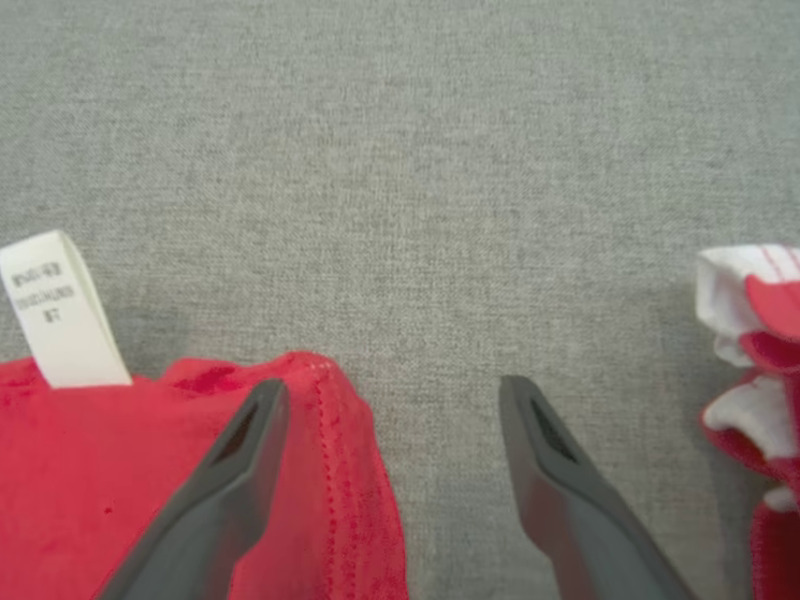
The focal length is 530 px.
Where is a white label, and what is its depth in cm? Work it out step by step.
Pixel: (55, 308)
Opposite edges: (31, 237), (88, 385)
Apparent size = √((88 − 31)² + (385 − 237)²) = 159 px
True size ≈ 3.3 cm
Distance from the camera = focal length × true size ÷ apparent size = 530 × 3.3 ÷ 159 = 11.0 cm
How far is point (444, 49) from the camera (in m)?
0.170
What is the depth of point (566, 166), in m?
0.152
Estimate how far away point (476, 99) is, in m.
0.161
